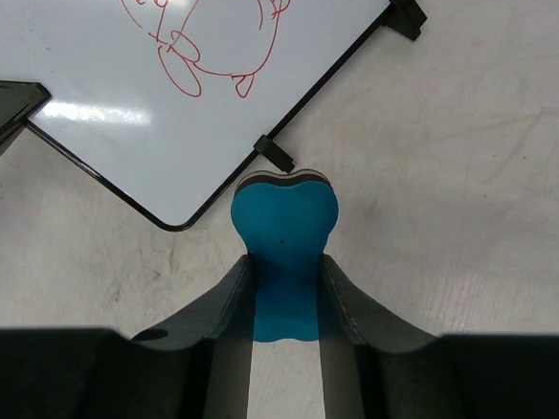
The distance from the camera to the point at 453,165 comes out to 28 cm.
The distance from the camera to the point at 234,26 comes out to 28 cm.
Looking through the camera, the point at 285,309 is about 15 cm away.
